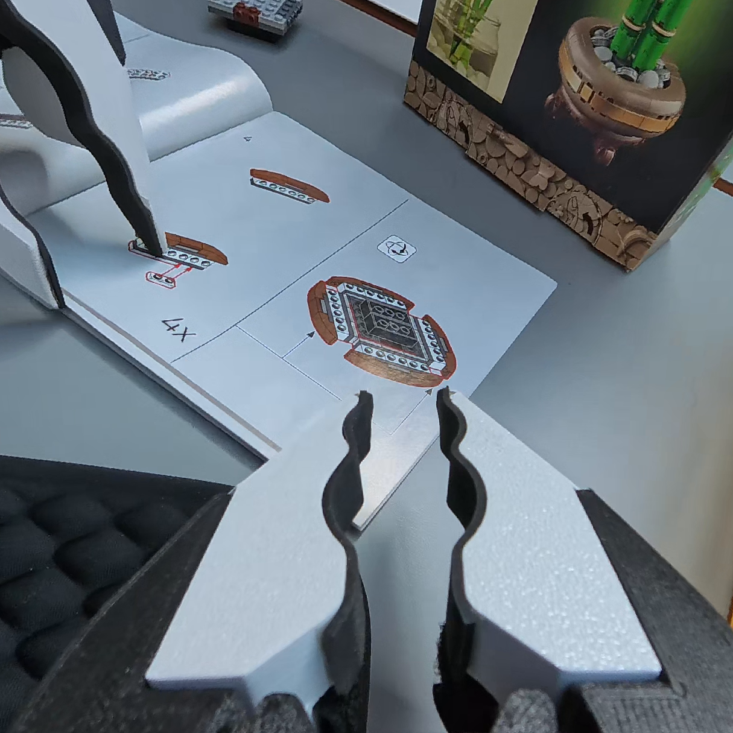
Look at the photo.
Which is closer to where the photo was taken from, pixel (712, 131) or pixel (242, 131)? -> pixel (712, 131)
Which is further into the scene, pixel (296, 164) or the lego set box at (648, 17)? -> pixel (296, 164)
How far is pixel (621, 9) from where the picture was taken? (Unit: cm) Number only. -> 23.6
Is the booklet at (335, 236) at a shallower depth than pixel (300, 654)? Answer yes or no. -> No
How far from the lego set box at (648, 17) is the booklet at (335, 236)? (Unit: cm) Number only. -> 16.7
